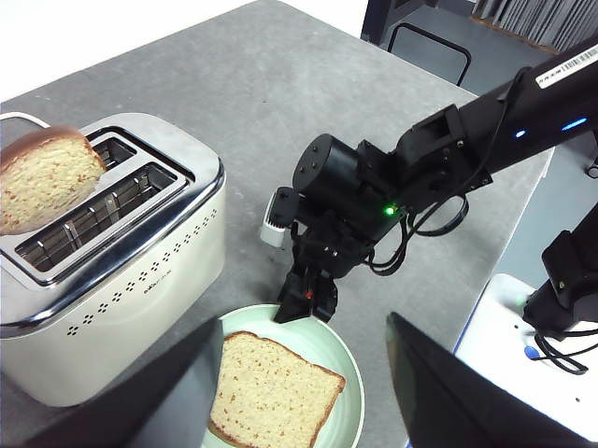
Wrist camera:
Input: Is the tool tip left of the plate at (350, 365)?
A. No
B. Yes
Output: B. Yes
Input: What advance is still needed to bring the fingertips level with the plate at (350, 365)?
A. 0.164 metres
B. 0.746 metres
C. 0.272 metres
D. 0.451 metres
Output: C. 0.272 metres
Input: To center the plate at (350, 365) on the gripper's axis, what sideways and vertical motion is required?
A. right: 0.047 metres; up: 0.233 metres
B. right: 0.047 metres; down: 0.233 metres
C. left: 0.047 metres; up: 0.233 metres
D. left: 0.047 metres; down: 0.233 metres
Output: B. right: 0.047 metres; down: 0.233 metres
